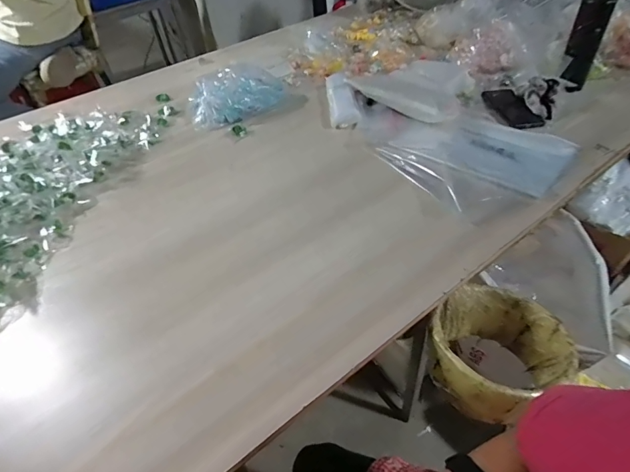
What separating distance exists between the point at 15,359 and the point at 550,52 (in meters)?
1.180

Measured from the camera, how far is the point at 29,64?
4.507 feet

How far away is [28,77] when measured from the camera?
1.415m

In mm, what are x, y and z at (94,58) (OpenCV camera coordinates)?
(-853, -688, 1506)

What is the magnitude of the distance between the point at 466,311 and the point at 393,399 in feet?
2.163

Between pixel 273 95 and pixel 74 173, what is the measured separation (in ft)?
1.566

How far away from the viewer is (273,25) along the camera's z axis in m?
1.914

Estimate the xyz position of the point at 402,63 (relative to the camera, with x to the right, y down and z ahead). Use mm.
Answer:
(227, -447, 1010)

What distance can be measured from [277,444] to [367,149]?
2.741 feet

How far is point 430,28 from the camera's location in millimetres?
1092

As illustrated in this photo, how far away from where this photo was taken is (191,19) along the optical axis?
189.0cm

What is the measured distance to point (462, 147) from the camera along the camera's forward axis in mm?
771

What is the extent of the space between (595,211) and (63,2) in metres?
1.815

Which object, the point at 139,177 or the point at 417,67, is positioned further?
the point at 417,67

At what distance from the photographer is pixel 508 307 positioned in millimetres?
576

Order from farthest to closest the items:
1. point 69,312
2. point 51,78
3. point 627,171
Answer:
1. point 51,78
2. point 627,171
3. point 69,312

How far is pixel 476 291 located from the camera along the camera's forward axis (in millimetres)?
586

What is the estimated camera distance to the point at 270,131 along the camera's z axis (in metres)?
0.898

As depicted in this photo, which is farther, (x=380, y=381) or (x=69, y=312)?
(x=380, y=381)

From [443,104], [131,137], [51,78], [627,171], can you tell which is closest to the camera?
[443,104]

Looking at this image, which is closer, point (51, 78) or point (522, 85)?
point (522, 85)

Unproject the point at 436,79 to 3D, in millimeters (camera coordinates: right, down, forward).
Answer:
(290, -375, 934)

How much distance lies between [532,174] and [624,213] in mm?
596
